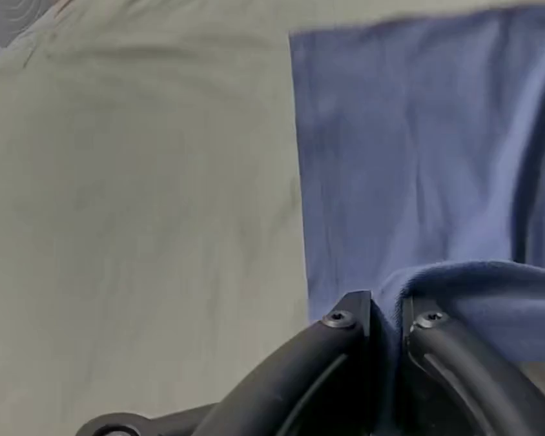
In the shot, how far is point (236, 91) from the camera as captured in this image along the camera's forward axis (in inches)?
13.78

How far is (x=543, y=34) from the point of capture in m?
0.28

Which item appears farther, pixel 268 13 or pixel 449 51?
pixel 268 13

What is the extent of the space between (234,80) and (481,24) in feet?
0.92

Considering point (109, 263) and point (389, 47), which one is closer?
point (109, 263)

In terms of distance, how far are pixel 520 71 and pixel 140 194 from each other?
0.36 meters

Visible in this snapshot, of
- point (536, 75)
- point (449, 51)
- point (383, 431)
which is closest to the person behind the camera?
point (383, 431)

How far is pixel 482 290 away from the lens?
10.9 centimetres

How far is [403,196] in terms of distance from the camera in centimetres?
23.4

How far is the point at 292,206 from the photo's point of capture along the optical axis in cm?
25.9

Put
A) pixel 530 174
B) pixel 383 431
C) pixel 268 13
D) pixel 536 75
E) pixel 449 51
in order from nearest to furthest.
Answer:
pixel 383 431
pixel 530 174
pixel 536 75
pixel 449 51
pixel 268 13

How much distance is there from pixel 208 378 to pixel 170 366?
0.03 m

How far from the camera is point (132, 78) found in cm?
42.5

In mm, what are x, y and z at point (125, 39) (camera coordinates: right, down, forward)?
(-242, -252, 506)

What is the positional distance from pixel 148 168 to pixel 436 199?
0.24 m

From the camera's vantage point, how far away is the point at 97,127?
38.4 cm

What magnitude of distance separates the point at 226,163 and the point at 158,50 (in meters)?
0.26

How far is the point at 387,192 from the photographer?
24.0 centimetres

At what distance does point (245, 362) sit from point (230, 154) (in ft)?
0.54

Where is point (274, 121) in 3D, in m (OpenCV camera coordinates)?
(0.000, -0.081, 0.310)

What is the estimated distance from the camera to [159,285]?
254 mm

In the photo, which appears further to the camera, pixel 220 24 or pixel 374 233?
pixel 220 24

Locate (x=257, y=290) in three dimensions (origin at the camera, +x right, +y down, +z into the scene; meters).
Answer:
(-0.010, 0.046, 0.232)
